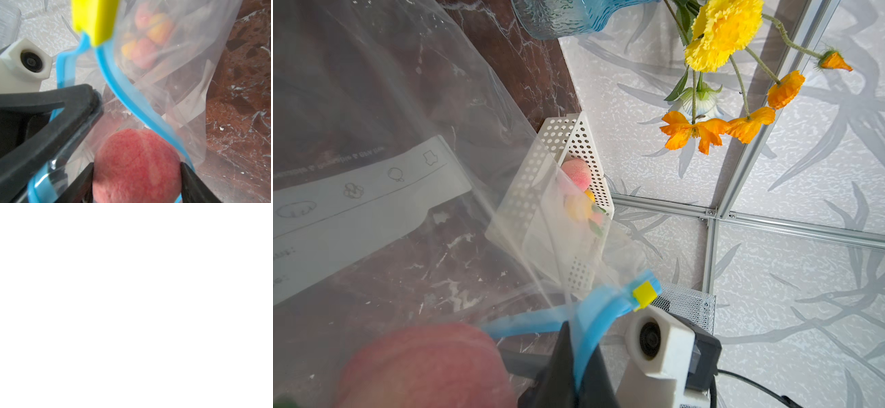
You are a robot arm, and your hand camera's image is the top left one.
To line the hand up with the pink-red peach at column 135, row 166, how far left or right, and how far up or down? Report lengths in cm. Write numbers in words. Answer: left: zero centimetres and up: two centimetres
